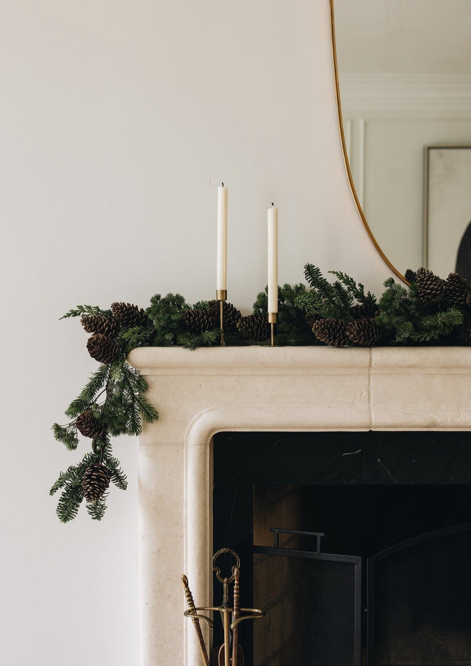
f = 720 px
Estimate the actual length of the white candle seen at (272, 260). In centimeters, please. Answer in a sentence. At its longest, the white candle seen at (272, 260) measures roughly 20cm.
Roughly how long would you say the brass candlestick seen at (221, 300) is? In centimeters, please. Answer in a sentence. The span of the brass candlestick seen at (221, 300) along its longest direction is 11cm.
